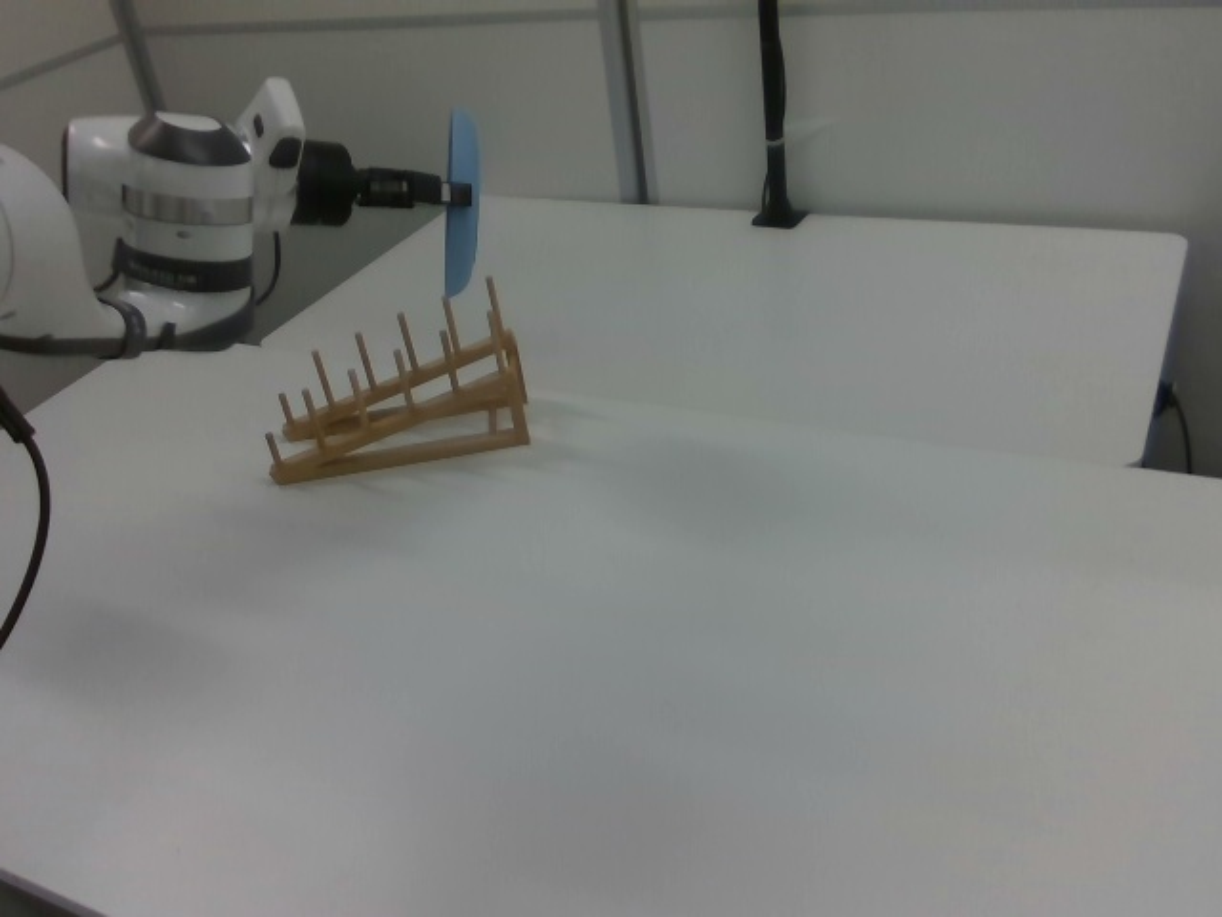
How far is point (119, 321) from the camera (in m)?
0.817
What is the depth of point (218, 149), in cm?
88.4
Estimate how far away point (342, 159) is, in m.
1.036
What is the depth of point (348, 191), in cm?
103.7
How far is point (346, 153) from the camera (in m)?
1.041
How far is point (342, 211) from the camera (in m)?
1.046
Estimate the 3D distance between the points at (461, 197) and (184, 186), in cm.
30.9
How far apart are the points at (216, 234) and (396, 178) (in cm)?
22.1
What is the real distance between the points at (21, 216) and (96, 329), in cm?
12.9
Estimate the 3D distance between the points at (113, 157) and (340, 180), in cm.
19.9
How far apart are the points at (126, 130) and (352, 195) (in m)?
0.194
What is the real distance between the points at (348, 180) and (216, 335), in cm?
20.3
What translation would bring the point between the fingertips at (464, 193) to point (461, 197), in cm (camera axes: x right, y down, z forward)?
-0.1, 0.8, -1.9
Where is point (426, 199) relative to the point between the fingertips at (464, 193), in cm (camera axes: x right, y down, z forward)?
-2.7, 2.1, -6.8
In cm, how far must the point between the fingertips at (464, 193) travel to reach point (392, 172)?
8.7
